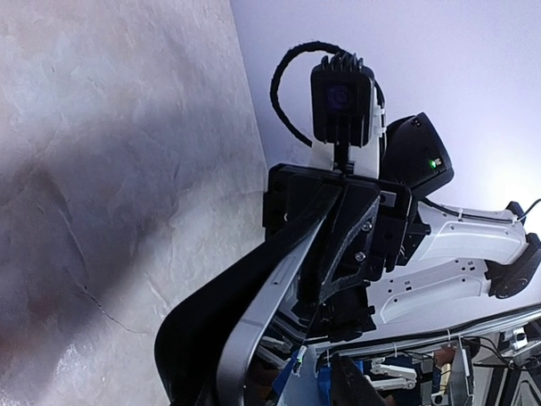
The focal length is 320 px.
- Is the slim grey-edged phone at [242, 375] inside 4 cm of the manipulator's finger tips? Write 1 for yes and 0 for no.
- 1
